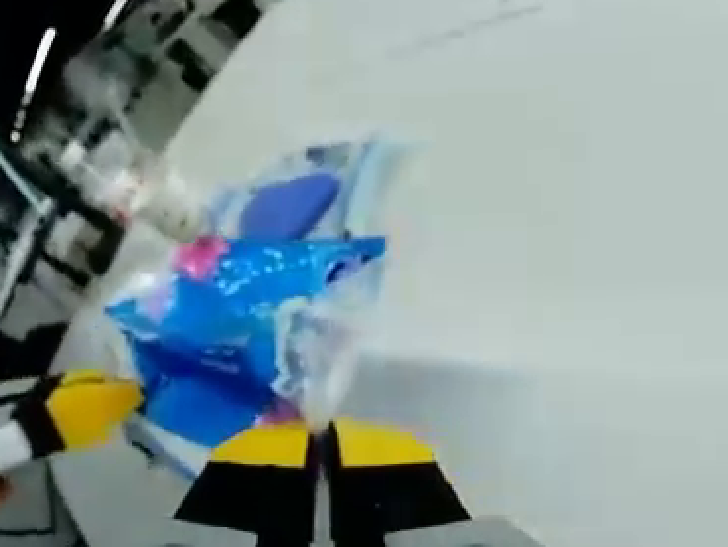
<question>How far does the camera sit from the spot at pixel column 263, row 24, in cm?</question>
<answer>87.7</answer>
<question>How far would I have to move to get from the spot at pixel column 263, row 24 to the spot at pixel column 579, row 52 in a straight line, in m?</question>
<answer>0.880</answer>
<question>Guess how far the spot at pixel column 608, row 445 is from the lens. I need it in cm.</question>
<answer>13.6</answer>
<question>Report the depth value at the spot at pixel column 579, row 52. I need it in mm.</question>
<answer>240</answer>
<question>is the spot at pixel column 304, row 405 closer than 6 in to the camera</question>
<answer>yes</answer>
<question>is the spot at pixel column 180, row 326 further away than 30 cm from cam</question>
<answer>no</answer>
